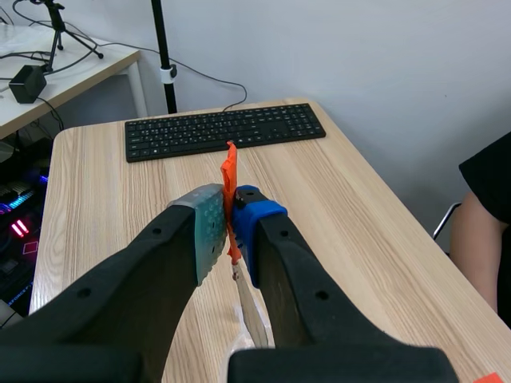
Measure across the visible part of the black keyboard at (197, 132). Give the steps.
Actual size ≈ 42.7 cm
Edge pixels: (124, 142), (317, 118)
Apparent size = sqrt((317 - 124)^2 + (142 - 118)^2) = 194 px
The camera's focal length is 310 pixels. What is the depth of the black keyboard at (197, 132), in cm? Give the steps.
Depth = focal length * actual size / apparent size = 310 * 42.7 / 194 = 68.2 cm
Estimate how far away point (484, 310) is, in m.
0.45
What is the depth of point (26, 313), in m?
0.92
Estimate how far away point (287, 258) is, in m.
0.08
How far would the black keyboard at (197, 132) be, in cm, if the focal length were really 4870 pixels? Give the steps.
Depth = focal length * actual size / apparent size = 4870 * 42.7 / 194 = 1071.9 cm
